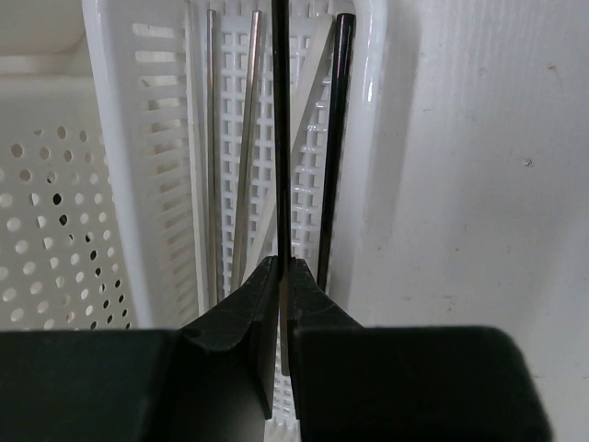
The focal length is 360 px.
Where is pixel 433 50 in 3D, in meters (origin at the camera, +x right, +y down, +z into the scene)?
(0.049, -0.064, 0.129)

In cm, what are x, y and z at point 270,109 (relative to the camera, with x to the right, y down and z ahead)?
(-1.2, -5.0, 15.4)

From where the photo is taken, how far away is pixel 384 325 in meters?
0.185

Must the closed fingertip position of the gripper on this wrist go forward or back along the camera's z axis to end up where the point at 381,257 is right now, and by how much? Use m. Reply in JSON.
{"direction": "forward", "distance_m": 0.020}

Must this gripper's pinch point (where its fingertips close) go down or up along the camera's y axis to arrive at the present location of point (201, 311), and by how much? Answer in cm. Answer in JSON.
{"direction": "down", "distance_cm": 3.6}

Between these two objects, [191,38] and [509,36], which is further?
[191,38]

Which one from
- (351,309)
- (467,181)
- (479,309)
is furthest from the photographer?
(351,309)

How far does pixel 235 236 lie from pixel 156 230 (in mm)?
39

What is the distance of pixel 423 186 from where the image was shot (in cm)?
15.0

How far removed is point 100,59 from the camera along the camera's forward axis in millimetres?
137

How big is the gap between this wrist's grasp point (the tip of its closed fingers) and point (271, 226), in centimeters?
3.4

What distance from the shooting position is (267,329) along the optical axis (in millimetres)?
94

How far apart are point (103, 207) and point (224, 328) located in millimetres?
110

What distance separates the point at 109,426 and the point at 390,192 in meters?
0.142

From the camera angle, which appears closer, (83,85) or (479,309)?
(83,85)

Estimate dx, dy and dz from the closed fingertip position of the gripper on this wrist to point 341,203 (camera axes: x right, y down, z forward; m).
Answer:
(0.026, -0.026, 0.013)

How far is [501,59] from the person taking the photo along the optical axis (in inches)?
4.87

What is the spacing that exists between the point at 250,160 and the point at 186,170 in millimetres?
40

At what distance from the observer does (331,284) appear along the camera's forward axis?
183 mm

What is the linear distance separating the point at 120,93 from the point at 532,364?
219 mm

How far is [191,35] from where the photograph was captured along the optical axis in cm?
15.2

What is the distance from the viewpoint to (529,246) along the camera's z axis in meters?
0.145

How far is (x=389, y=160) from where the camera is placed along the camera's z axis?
0.492 feet

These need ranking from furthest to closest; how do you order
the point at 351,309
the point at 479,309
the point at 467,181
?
the point at 351,309 → the point at 479,309 → the point at 467,181

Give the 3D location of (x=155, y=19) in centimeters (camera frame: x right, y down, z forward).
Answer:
(-5.9, -8.7, 15.0)

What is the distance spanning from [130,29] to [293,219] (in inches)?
4.11

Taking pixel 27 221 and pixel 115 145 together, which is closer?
pixel 27 221
